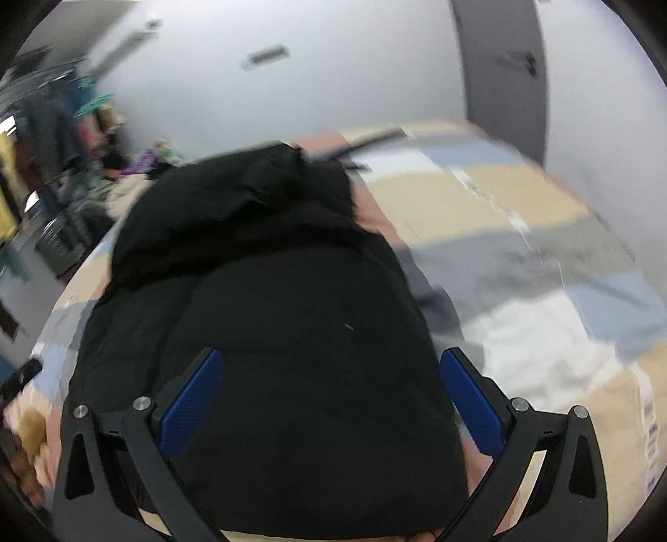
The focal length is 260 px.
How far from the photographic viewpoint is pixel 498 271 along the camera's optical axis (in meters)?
0.286

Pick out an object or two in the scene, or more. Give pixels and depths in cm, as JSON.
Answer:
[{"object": "black puffer jacket", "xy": [271, 334], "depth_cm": 23.4}]

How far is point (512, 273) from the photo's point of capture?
0.914 ft

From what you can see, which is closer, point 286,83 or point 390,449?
point 390,449

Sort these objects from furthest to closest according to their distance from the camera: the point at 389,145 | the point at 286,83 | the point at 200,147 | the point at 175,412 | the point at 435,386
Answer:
the point at 200,147
the point at 286,83
the point at 389,145
the point at 435,386
the point at 175,412

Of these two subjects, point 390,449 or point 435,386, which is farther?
point 435,386

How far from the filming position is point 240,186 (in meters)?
0.327

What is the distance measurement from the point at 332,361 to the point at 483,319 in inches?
6.70

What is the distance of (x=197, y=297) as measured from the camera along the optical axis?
0.295m

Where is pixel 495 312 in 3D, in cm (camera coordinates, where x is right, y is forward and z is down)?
(18.1, 24.5, 4.6)

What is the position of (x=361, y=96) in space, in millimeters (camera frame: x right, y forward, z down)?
(198, 1521, -1243)

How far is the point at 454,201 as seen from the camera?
0.420m

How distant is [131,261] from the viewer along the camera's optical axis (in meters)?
0.341

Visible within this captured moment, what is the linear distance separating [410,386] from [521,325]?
0.164 metres

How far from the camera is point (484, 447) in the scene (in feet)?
0.197

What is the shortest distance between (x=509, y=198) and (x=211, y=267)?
543 mm

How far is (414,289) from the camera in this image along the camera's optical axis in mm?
294

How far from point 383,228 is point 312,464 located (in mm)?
345
